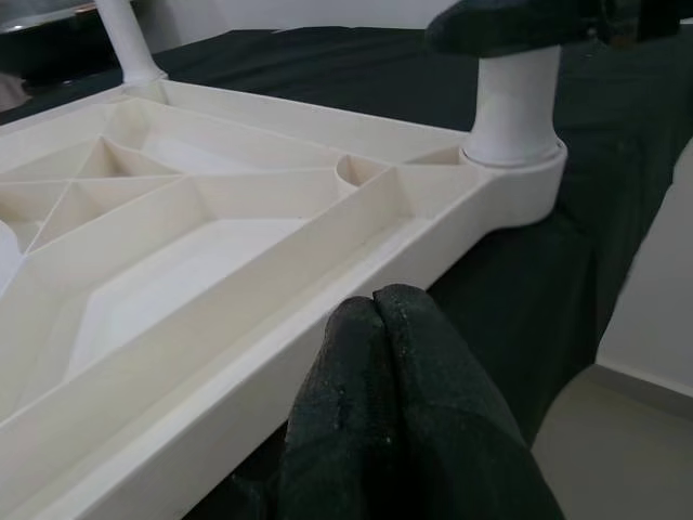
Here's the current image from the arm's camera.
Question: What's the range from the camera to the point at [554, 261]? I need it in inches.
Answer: 8.6 in

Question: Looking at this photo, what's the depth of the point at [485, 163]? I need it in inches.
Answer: 8.6 in

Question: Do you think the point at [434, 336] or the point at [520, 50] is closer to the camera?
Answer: the point at [434, 336]

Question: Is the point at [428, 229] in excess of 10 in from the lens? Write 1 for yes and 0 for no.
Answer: 0

